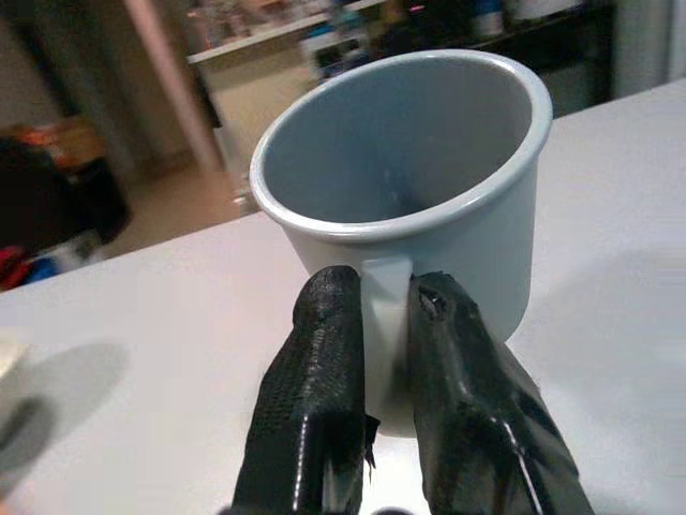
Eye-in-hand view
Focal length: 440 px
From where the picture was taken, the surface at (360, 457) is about 0.068 meters away.
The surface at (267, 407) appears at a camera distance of 0.062 meters.
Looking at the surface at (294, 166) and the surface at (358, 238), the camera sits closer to the surface at (358, 238).
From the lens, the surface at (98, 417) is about 0.361 meters away.
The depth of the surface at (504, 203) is 0.093 meters.
